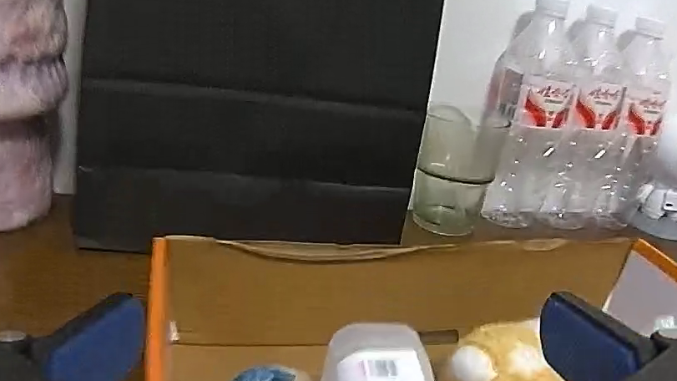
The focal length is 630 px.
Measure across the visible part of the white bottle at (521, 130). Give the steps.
Actual size ≈ 22.5 cm
Edges: (496, 223), (557, 0)
Size in the image = √((557 − 496)² + (223 − 0)²) = 231 px
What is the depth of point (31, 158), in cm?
44.2
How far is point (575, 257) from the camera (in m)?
0.405
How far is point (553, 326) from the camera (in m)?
0.127
